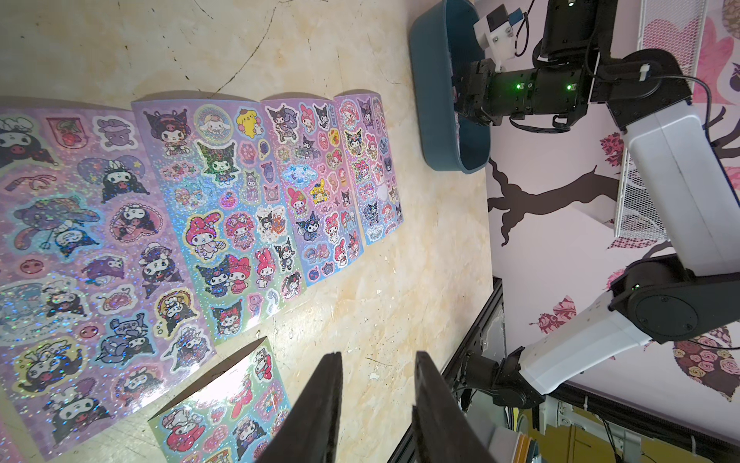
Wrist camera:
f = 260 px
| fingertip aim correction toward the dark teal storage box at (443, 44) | 9.5 cm right, 13.1 cm up |
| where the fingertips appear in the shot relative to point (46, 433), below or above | above |
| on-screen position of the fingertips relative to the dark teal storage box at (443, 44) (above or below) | below |
